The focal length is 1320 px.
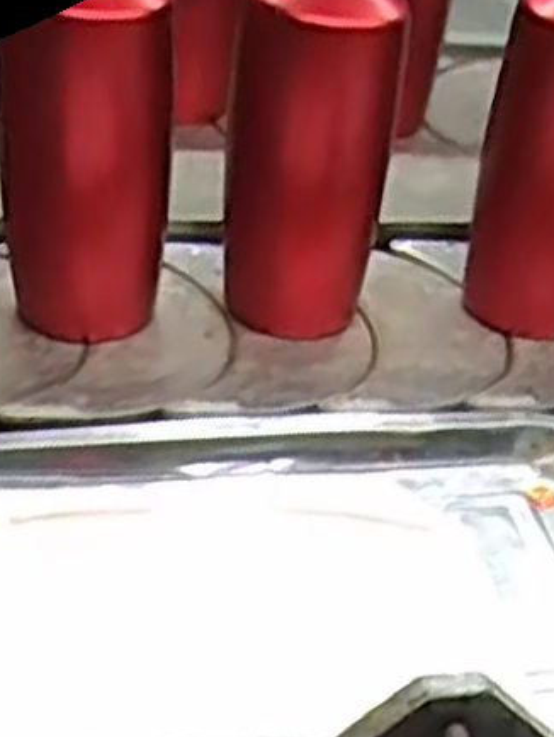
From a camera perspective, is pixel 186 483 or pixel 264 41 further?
pixel 264 41

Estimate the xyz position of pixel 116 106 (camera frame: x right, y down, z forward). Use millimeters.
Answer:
(-75, -122, 651)

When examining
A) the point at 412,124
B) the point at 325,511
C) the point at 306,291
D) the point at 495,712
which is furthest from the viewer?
the point at 412,124

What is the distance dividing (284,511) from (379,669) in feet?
0.306

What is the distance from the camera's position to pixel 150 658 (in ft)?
1.606

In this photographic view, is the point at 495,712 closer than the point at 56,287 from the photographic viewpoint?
Yes

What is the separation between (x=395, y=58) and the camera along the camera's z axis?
667mm

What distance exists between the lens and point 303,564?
0.539 m

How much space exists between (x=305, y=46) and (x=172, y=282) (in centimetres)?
16.5

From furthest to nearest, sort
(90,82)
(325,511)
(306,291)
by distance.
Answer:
(306,291) → (90,82) → (325,511)

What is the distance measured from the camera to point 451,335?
743 mm

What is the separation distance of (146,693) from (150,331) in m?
0.278

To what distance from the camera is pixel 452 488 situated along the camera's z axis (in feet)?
1.896

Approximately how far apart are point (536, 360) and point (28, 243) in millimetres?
276

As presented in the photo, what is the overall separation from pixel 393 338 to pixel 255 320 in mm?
76

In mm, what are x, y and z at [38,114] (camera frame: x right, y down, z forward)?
(-113, -119, 656)

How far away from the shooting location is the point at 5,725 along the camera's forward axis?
451 millimetres

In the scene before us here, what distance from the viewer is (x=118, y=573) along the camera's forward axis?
527 mm

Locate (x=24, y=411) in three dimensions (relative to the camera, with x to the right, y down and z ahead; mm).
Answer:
(-116, 21, 620)

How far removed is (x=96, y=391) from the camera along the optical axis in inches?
26.23

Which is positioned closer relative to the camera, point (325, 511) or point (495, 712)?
point (495, 712)

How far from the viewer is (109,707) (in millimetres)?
469

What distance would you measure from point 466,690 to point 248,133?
1.309 ft
